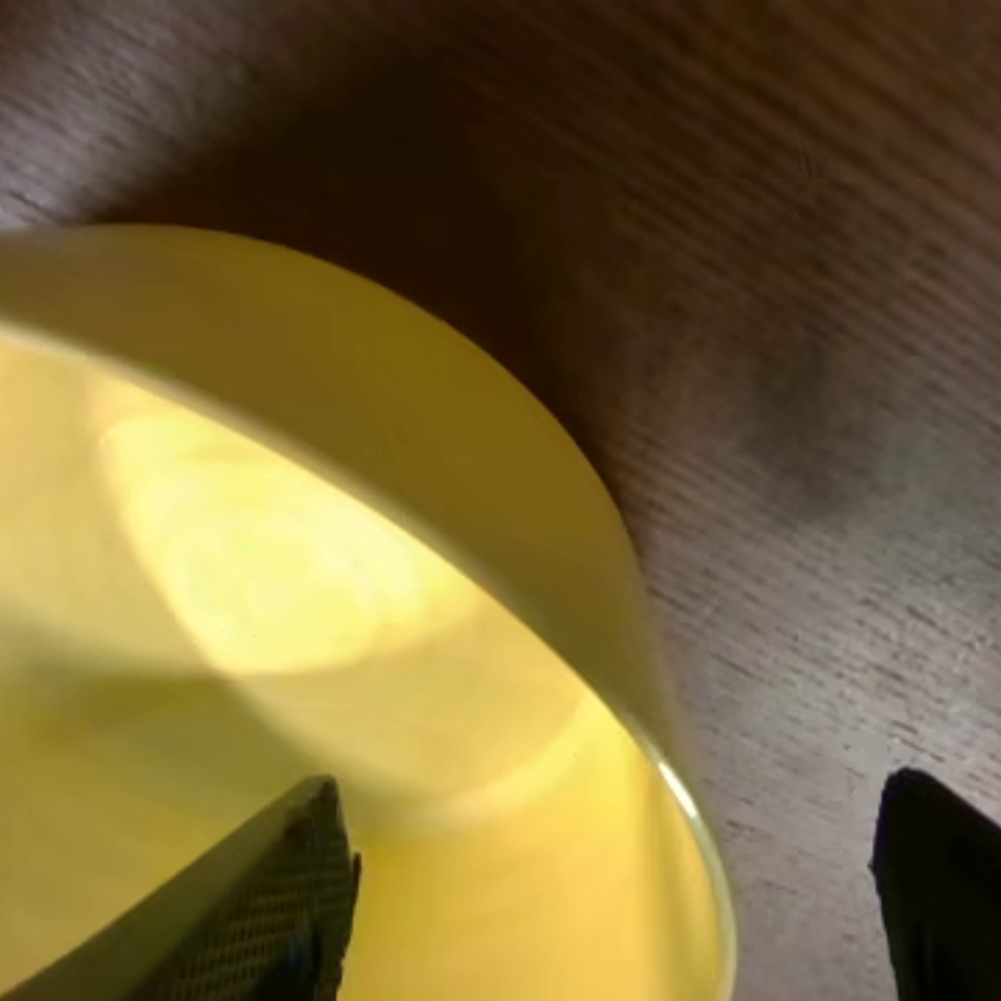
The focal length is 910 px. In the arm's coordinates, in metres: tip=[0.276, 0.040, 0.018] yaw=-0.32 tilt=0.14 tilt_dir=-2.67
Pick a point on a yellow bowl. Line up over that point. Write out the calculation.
Yellow bowl: at (179, 538)
Going straight down, the gripper lands at: (640, 637)
Offset right in the picture ≈ -0.059 m
Offset up in the picture ≈ 0.013 m
Picture right, in the arm's axes = (cos(yaw), sin(yaw)) = (cos(-0.32), sin(-0.32)) = (0.949, -0.315)
Picture up, in the arm's axes = (-sin(yaw), cos(yaw)) = (0.315, 0.949)
Move = offset right × picture right + offset up × picture up = -0.059 × (0.949, -0.315) + 0.013 × (0.315, 0.949) = (-0.052, 0.031) m
New position = tip + move = (0.276, 0.040) + (-0.052, 0.031) = (0.224, 0.071) m
Length of the move = √((-0.052)² + 0.031²) = 0.061 m
Lined up before moving (within 0.02 m)? 0.061 ≥ 0.02, so no
